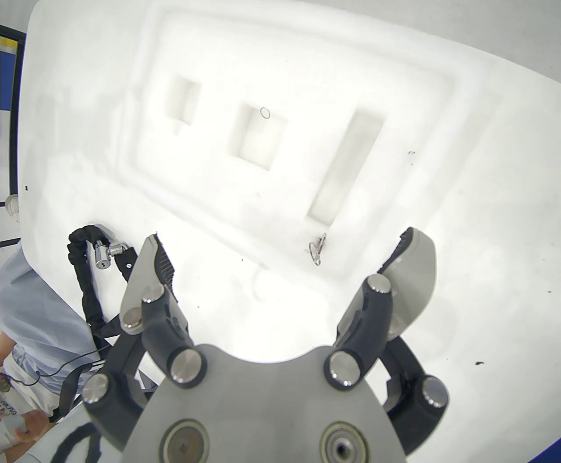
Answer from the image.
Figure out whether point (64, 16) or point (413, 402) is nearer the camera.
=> point (413, 402)
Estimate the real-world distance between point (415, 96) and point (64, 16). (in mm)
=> 525
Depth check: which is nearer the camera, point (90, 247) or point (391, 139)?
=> point (391, 139)
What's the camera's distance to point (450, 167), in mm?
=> 168
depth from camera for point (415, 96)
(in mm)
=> 147
